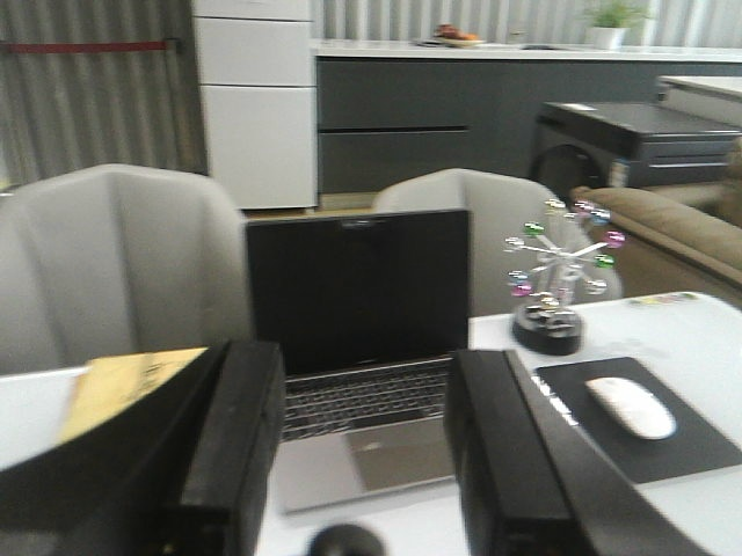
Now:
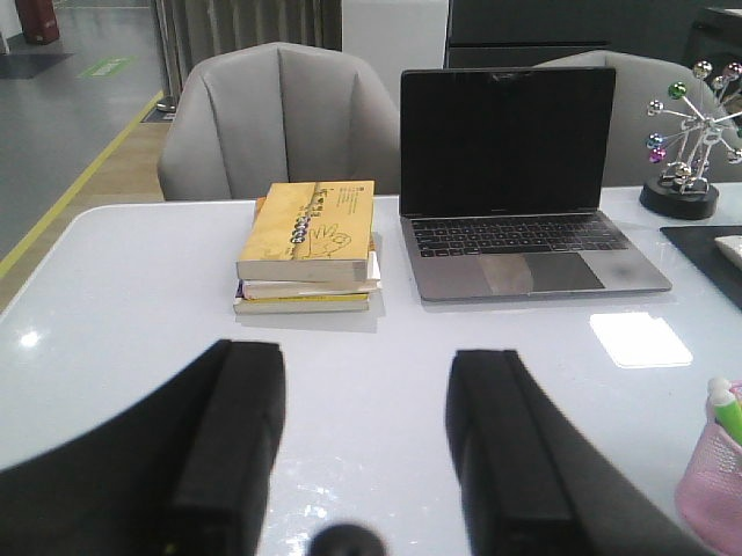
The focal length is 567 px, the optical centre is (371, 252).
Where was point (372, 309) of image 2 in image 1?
hidden
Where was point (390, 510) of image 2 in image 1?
out of view
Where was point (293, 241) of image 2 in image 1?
hidden
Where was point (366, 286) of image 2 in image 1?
hidden
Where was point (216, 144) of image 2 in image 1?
[35, 288]
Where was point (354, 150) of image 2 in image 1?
[208, 281]
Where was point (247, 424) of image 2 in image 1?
on the gripper
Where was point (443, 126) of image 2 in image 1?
[299, 279]
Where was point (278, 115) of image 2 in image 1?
[115, 247]
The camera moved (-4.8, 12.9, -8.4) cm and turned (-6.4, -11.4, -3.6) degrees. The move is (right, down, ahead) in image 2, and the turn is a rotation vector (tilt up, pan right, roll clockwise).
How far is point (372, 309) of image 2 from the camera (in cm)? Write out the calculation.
In image 1: hidden, so can't triangulate
Depth ~ 65.6 cm
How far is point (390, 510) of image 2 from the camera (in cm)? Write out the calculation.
In image 1: out of view, so can't triangulate
Depth ~ 43.4 cm
